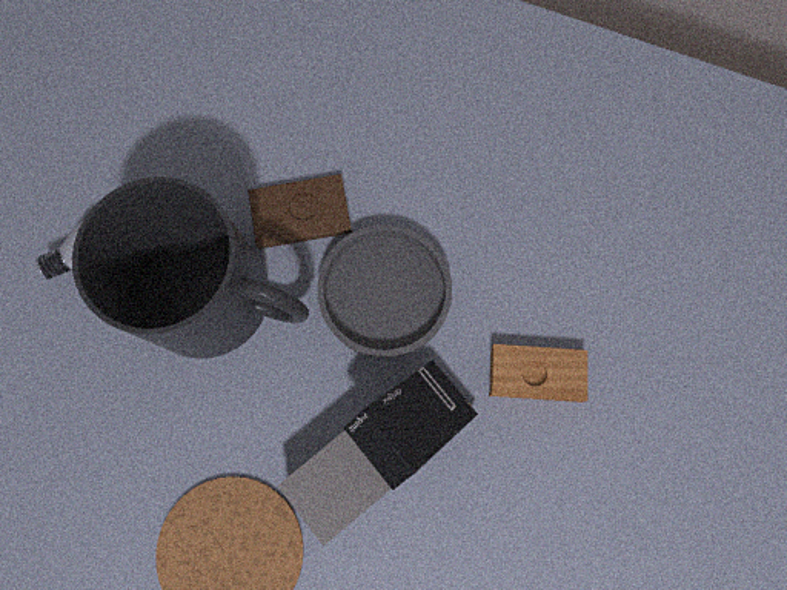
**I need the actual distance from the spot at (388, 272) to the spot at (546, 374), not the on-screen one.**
0.122 m

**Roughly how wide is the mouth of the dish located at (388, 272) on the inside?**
0.079 m

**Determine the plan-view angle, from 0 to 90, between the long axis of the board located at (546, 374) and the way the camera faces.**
85 deg

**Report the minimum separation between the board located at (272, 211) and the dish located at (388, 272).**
0.005 m

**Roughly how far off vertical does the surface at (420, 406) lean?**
45 deg

